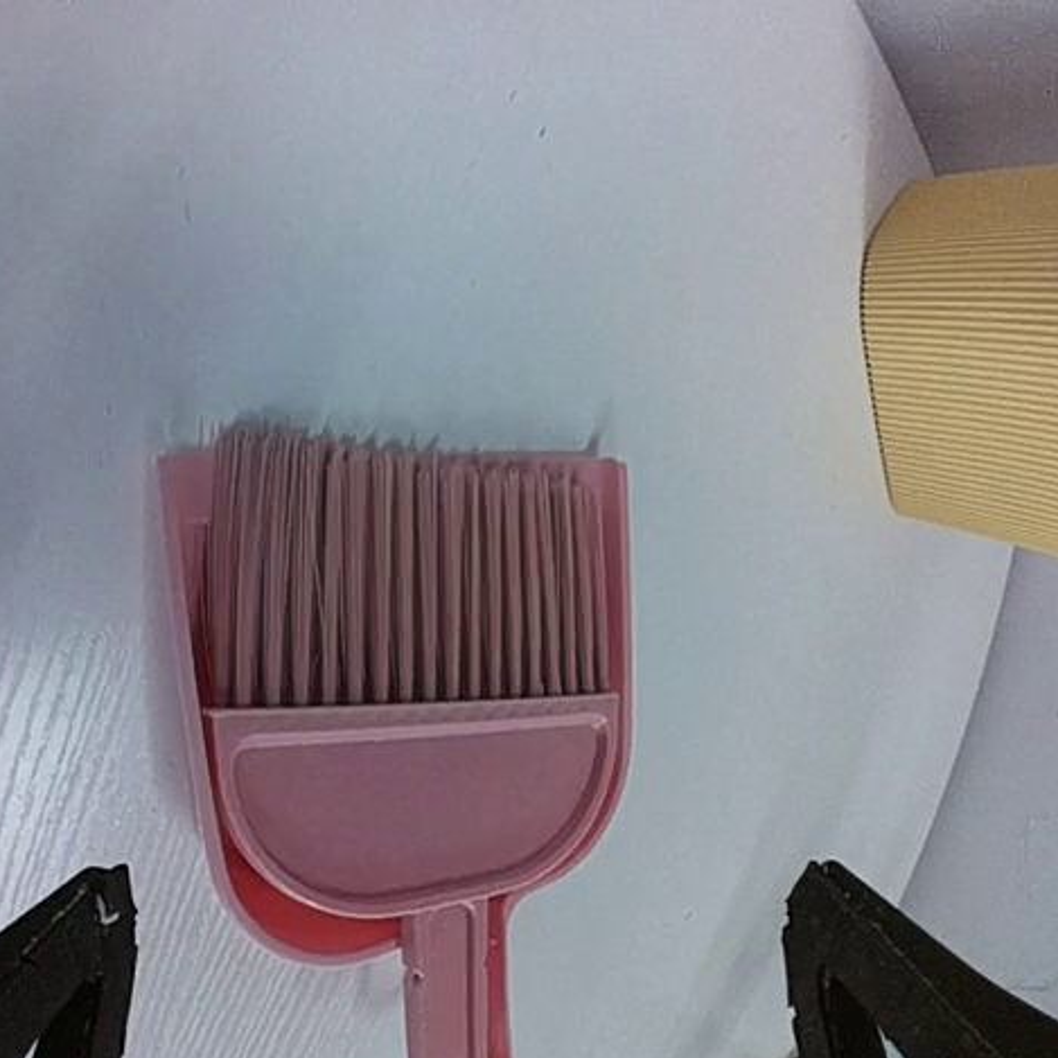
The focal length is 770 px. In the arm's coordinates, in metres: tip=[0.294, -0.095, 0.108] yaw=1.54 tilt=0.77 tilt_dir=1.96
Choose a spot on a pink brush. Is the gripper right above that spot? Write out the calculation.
Pink brush: pixel (404, 565)
Spot straight below the gripper: (220, 746)
Offset right in the image ≈ 0.054 m
Offset up in the image ≈ 0.030 m
Image right, in the arm's axes = (cos(yaw), sin(yaw)) = (cos(1.54), sin(1.54)) = (0.031, 1.000)
Image up, in the arm's axes = (-sin(yaw), cos(yaw)) = (-1.000, 0.031)
Move = offset right × image right + offset up × image up = 0.054 × (0.031, 1.000) + 0.030 × (-1.000, 0.031) = (-0.028, 0.055) m
New position = tip + move = (0.294, -0.095) + (-0.028, 0.055) = (0.266, -0.040) m
Distance to move = √((-0.028)² + 0.055²) = 0.062 m
Lined up (within 0.02 m)? 0.062 ≥ 0.02, so no
